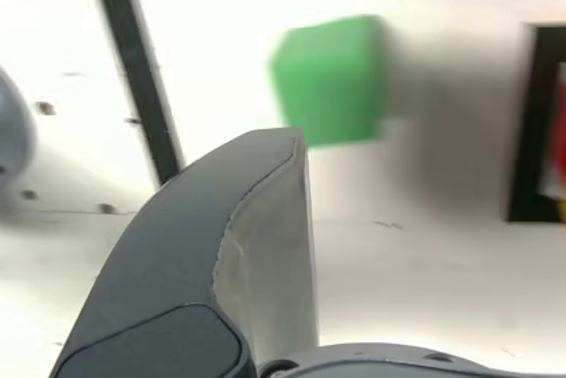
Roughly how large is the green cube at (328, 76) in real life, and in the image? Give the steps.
Actual size: about 5.1 cm
Opposite edges: (323, 24), (336, 141)
Apparent size = sqrt((336 - 323)^2 + (141 - 24)^2) = 118 px
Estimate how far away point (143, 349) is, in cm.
6.9
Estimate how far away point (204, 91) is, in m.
0.27
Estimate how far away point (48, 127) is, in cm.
29.6
